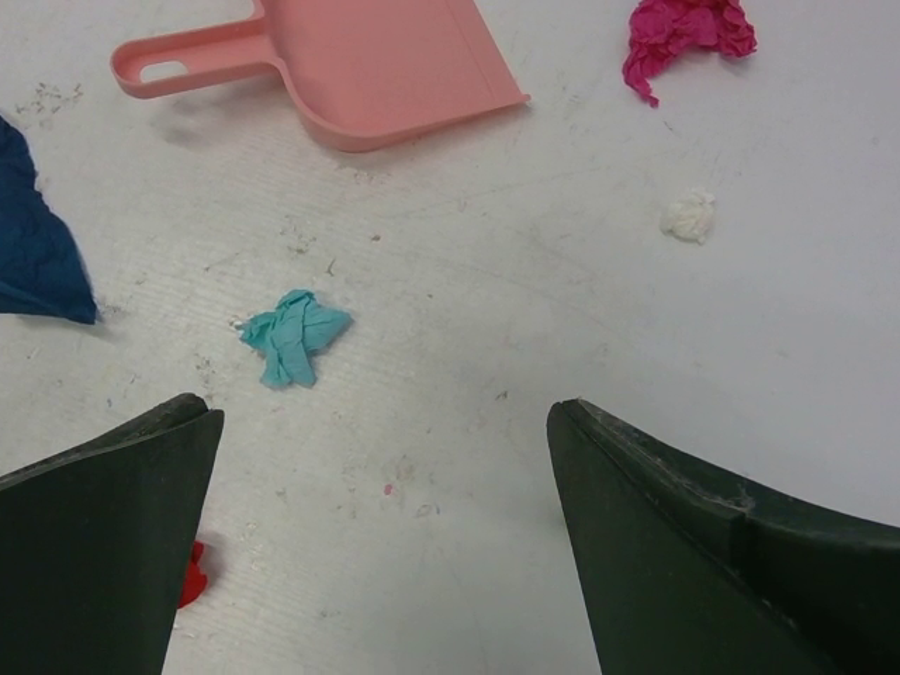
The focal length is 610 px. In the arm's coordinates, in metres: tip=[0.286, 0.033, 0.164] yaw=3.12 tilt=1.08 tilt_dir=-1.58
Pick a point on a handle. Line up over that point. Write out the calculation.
Handle: at (224, 52)
Where the gripper would land: (386, 438)
Gap right in the image ~ -0.085 m
Gap up in the image ~ 0.197 m
Image right, in the arm's axes = (cos(yaw), sin(yaw)) = (cos(3.12), sin(3.12)) = (-1.000, 0.022)
Image up, in the arm's axes = (-sin(yaw), cos(yaw)) = (-0.022, -1.000)
Move = gap right * image right + gap up * image up = -0.085 * (-1.000, 0.022) + 0.197 * (-0.022, -1.000) = (0.081, -0.199) m
New position = tip + move = (0.286, 0.033) + (0.081, -0.199) = (0.367, -0.166) m
Length of the move = sqrt(0.081**2 + (-0.199)**2) = 0.215 m
Lined up to begin with (within 0.02 m)? 0.215 >= 0.02, so no
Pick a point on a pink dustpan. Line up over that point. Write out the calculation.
Pink dustpan: at (390, 66)
Where the gripper would land: (386, 438)
Gap right in the image ~ 0.000 m
Gap up in the image ~ 0.209 m
Image right, in the arm's axes = (cos(yaw), sin(yaw)) = (cos(3.12), sin(3.12)) = (-1.000, 0.022)
Image up, in the arm's axes = (-sin(yaw), cos(yaw)) = (-0.022, -1.000)
Move = gap right * image right + gap up * image up = 0.000 * (-1.000, 0.022) + 0.209 * (-0.022, -1.000) = (-0.005, -0.209) m
New position = tip + move = (0.286, 0.033) + (-0.005, -0.209) = (0.281, -0.176) m
Length of the move = sqrt((-0.005)**2 + (-0.209)**2) = 0.209 m
Lined up to begin with (within 0.02 m)? 0.209 >= 0.02, so no
